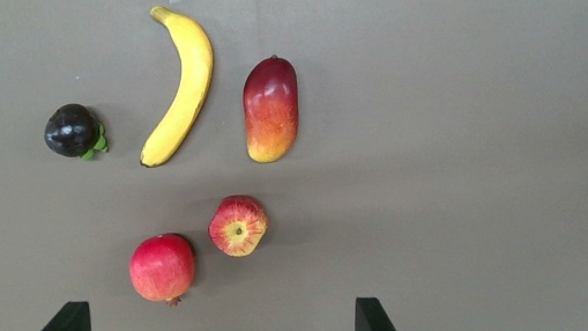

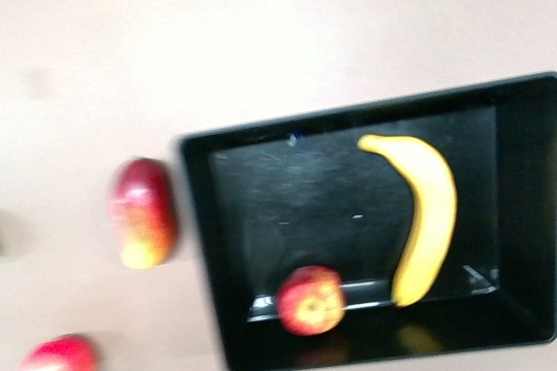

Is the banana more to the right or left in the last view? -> right
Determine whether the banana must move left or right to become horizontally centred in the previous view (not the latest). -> right
